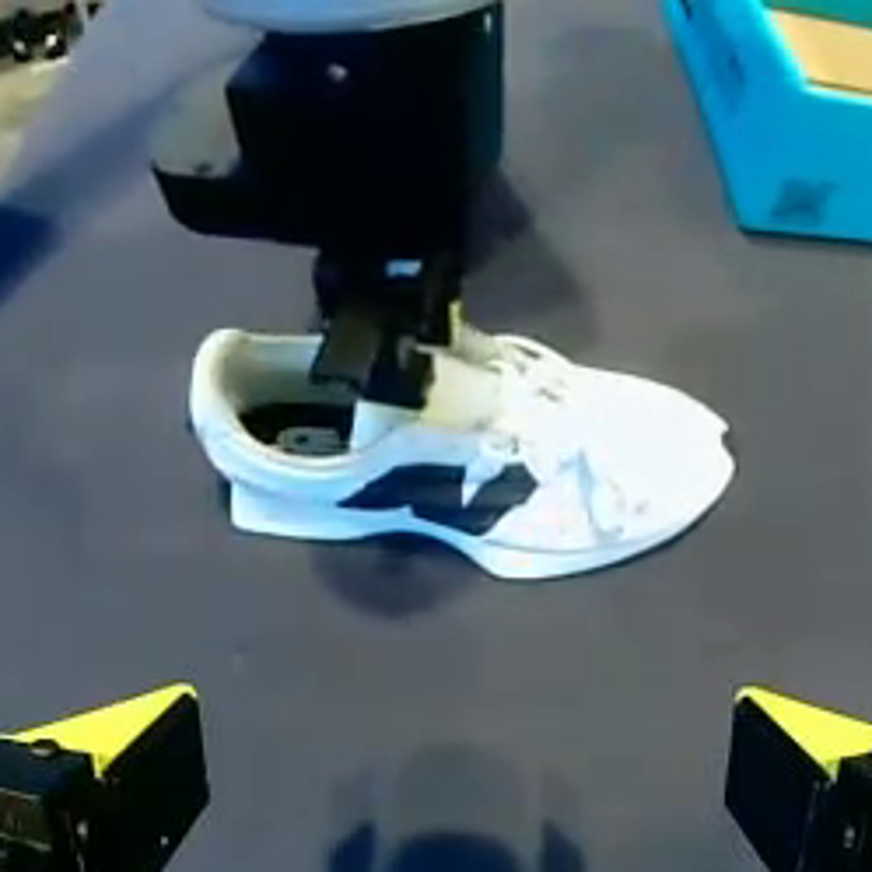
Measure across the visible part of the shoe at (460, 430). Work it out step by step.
True span ≈ 10.7 cm
Opposite edges: (440, 542), (476, 345)
Span in pixels = √((476 − 440)² + (542 − 345)²) = 200 px
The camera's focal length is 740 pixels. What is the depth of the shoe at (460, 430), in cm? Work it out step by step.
Depth = focal length × true span / span in pixels = 740 × 10.7 / 200 = 39.6 cm
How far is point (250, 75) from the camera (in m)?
0.17
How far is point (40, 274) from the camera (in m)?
0.51
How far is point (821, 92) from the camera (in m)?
0.40
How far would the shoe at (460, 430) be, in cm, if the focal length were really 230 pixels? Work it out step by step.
Depth = focal length × true span / span in pixels = 230 × 10.7 / 200 = 12.3 cm
